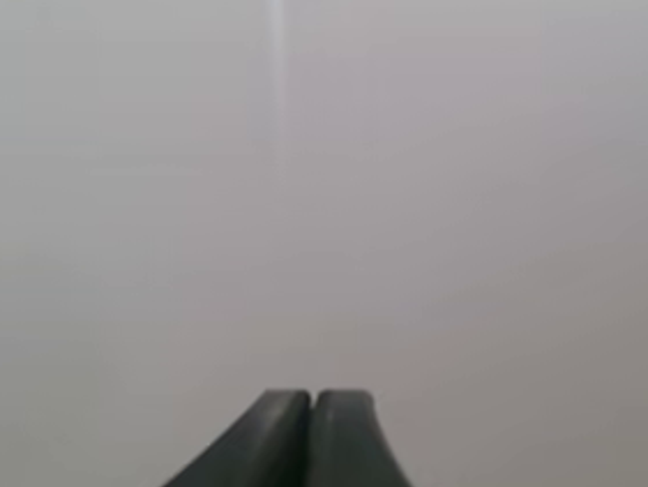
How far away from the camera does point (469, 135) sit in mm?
647

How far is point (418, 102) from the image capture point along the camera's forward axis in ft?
2.130

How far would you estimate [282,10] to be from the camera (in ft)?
2.157

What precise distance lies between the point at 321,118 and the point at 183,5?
13.3 cm

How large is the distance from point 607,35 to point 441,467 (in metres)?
0.342

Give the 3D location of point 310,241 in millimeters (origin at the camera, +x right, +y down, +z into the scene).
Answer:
(-9, -2, 656)

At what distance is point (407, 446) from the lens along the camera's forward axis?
661 millimetres

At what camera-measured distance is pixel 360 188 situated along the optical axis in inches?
25.71

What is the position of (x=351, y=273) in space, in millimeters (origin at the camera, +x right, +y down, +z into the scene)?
(21, 21, 656)

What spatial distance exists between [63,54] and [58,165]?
0.082m

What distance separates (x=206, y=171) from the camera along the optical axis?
66.1cm

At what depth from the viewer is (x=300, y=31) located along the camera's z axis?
2.152ft

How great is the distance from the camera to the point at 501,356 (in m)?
0.654

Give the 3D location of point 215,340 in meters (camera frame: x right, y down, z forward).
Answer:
(-0.077, 0.069, 0.663)

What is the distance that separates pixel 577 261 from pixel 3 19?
18.18 inches

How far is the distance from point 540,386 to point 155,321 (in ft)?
0.935

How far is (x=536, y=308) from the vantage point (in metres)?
0.651

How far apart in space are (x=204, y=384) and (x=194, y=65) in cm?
23.2
